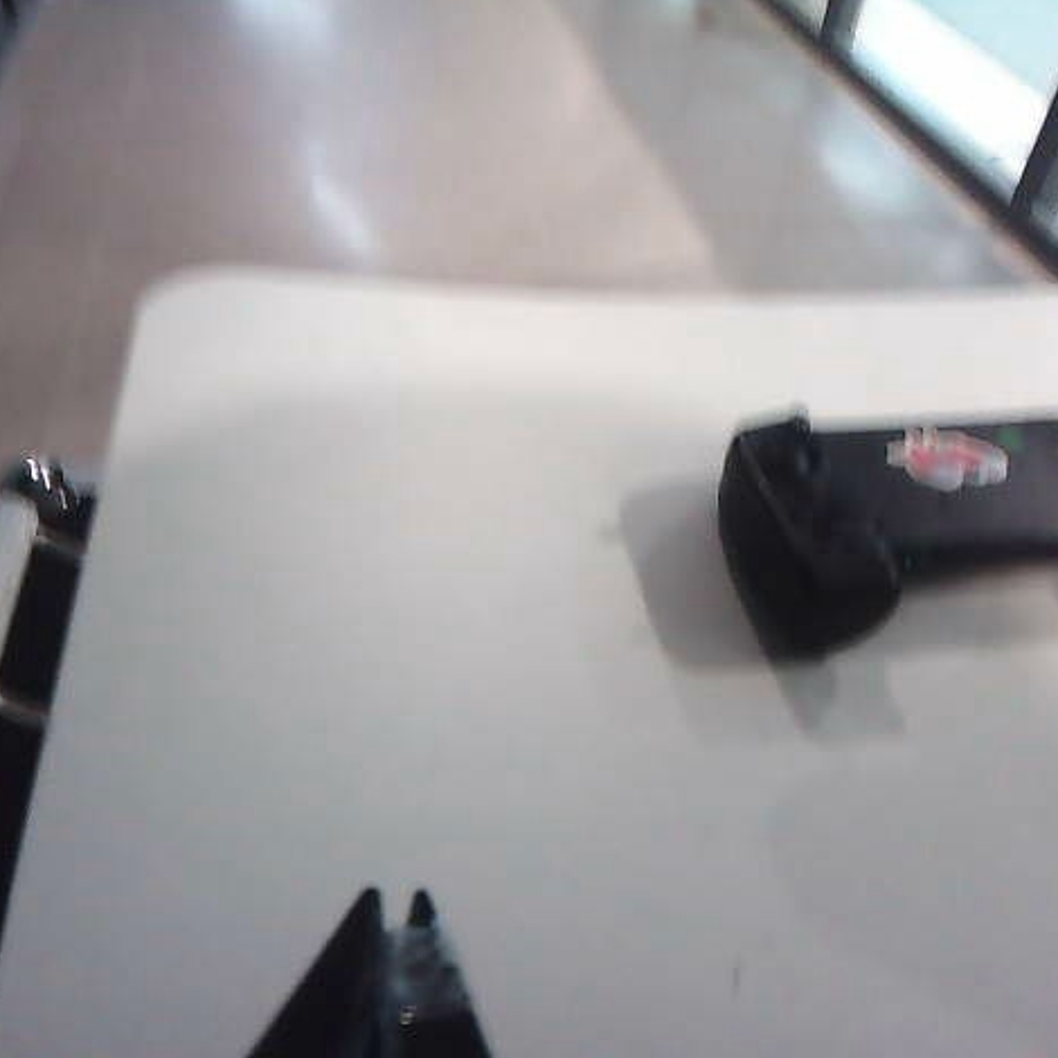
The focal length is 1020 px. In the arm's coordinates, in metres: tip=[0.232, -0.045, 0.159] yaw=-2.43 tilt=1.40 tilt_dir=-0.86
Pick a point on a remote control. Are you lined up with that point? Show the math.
Remote control: at (946, 505)
Where the gripper would land if lowered vertically: below the picture
Offset right in the picture: about 0.198 m
Offset up in the picture: about 0.288 m
Picture right, in the arm's axes = (cos(yaw), sin(yaw)) = (cos(-2.43), sin(-2.43)) = (-0.757, -0.653)
Picture up, in the arm's axes = (-sin(yaw), cos(yaw)) = (0.653, -0.757)
Move = offset right * picture right + offset up * picture up = 0.198 * (-0.757, -0.653) + 0.288 * (0.653, -0.757) = (0.038, -0.347) m
New position = tip + move = (0.232, -0.045) + (0.038, -0.347) = (0.270, -0.392) m
Distance to move = sqrt(0.038^2 + (-0.347)^2) = 0.349 m
Lined up (within 0.02 m)? 0.349 >= 0.02, so no
